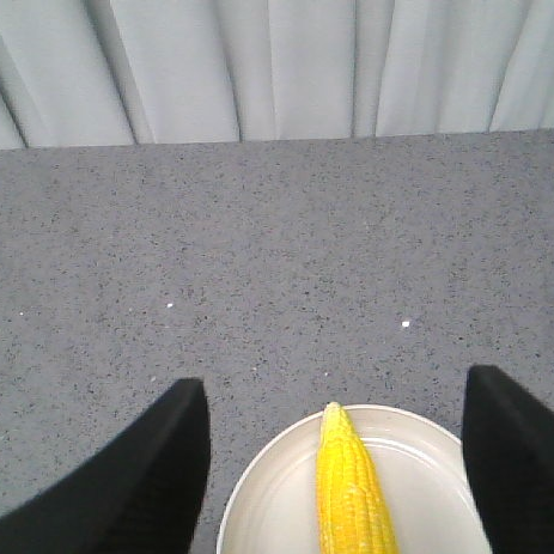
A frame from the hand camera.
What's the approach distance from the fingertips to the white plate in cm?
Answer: About 21.1cm.
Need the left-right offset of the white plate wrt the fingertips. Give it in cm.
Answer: Left: 4.1cm.
